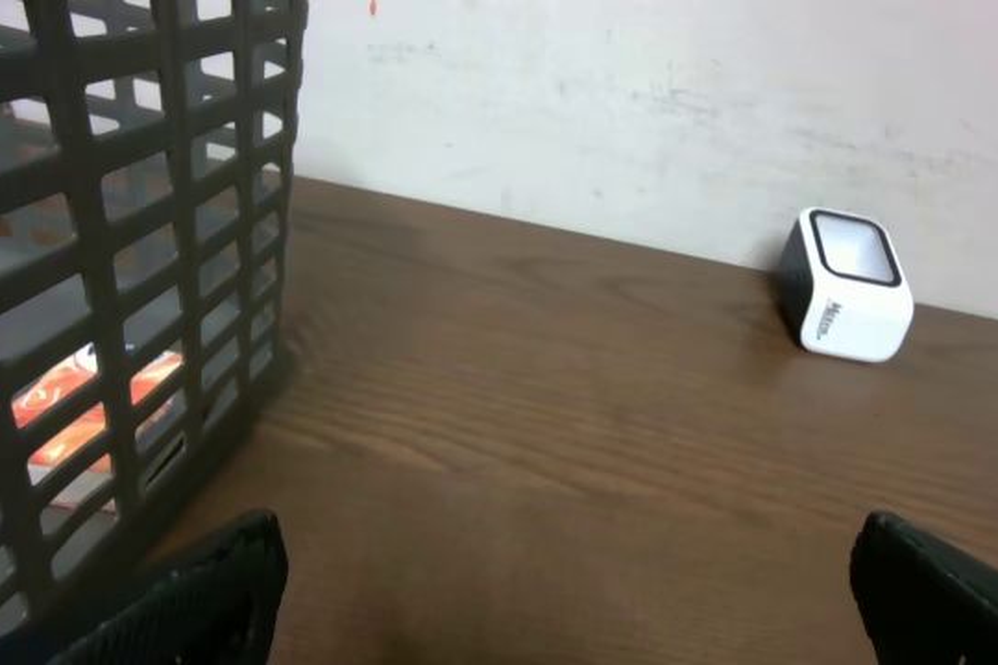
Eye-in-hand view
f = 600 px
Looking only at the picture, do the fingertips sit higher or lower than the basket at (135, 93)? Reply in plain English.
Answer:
In the picture, the fingertips appear lower than the basket at (135, 93).
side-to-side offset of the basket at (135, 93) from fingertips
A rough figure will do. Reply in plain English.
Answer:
The lateral move that lines the hand up with the basket is 0.21 m left.
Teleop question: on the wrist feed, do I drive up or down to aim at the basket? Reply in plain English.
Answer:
Going by the hand-eye camera, the hand must shift toward the basket up.
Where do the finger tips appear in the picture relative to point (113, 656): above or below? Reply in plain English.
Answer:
The finger tips appear above point (113, 656) in the picture.
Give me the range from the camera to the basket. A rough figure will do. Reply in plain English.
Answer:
The camera is separated from the basket by 0.30 m.
